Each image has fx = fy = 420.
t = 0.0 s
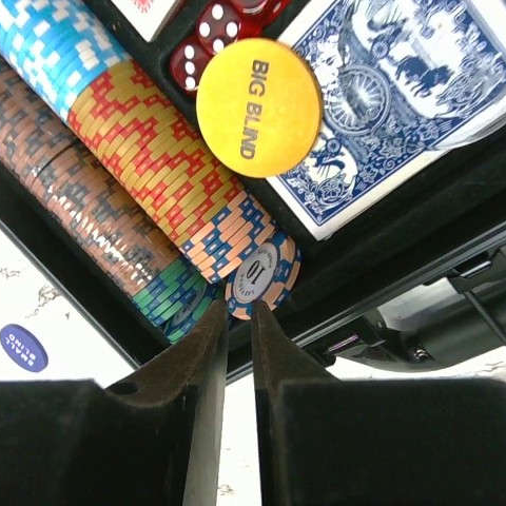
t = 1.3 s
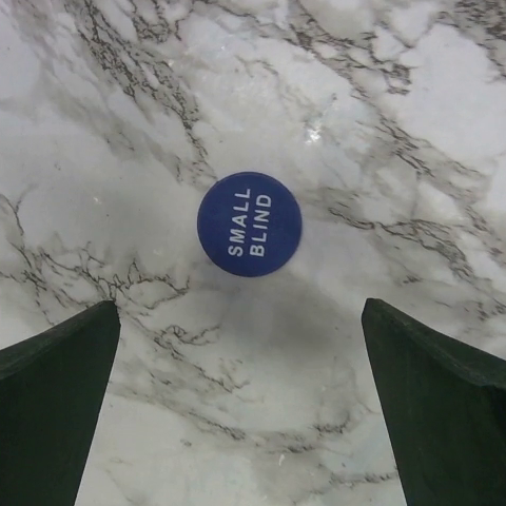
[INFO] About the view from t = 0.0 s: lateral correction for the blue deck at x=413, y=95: 5.5cm to the right.
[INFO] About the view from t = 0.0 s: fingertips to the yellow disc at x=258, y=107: 7.2cm.
